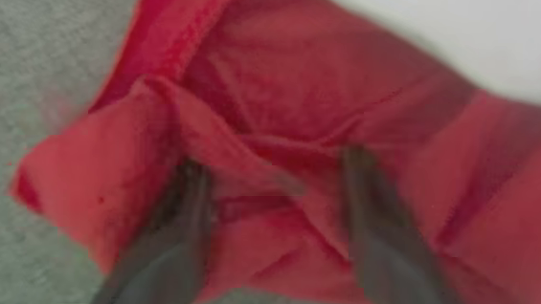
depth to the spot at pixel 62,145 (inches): 3
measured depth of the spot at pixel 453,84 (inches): 4
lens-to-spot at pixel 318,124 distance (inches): 4
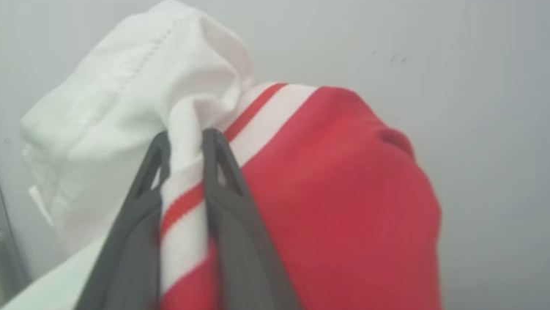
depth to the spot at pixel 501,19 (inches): 17
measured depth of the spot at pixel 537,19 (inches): 17
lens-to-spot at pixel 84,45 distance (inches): 20
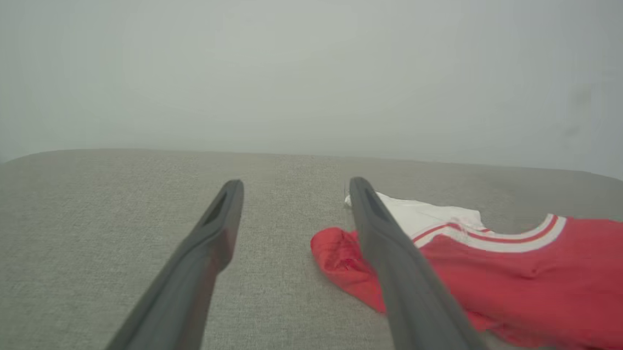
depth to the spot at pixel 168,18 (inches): 18
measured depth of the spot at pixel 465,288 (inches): 8
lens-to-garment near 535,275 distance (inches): 8
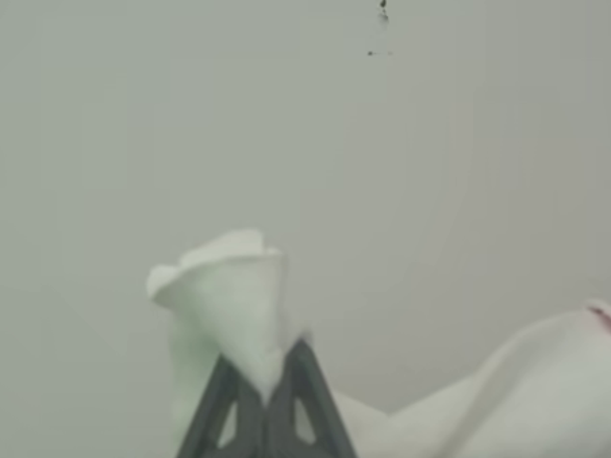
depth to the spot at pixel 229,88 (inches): 12
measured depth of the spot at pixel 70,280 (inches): 11
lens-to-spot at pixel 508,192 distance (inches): 12
